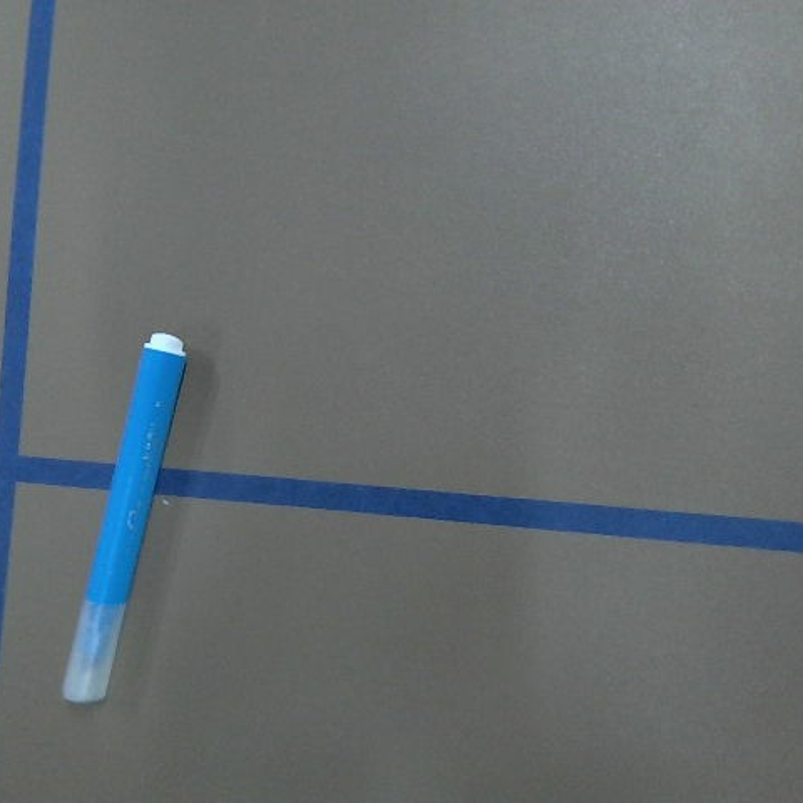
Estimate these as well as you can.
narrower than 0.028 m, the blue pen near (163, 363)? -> yes
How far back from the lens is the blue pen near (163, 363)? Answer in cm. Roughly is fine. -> I'd say 27 cm.
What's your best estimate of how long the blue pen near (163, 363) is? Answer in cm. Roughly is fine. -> Best guess, 13 cm.
